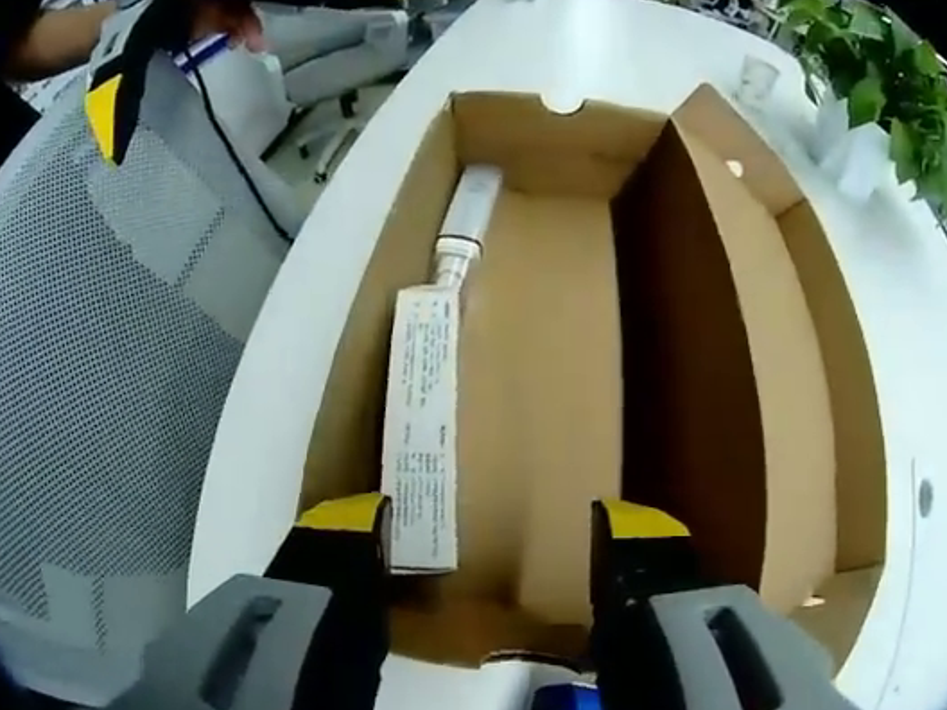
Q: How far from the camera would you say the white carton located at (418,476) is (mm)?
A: roughly 118 mm
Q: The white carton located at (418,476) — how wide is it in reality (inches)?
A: roughly 1.0 in
